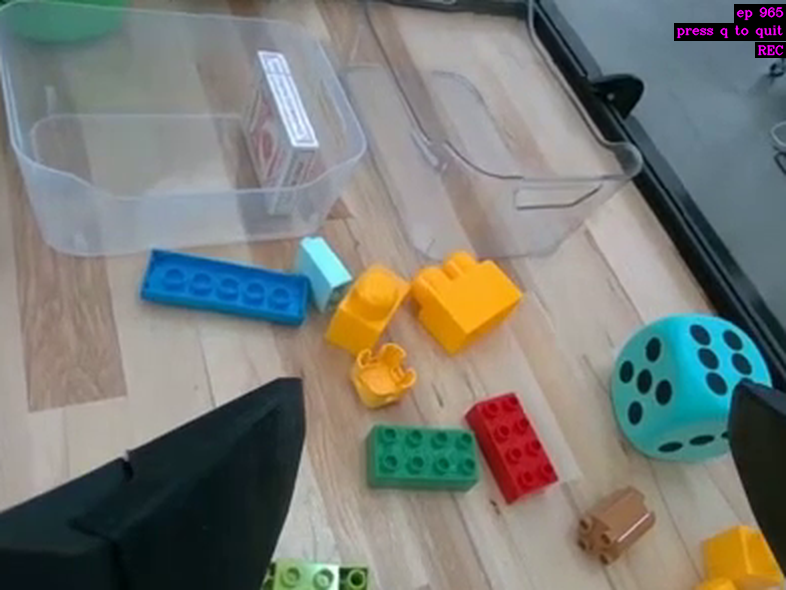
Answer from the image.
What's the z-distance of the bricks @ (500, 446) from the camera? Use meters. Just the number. 0.411
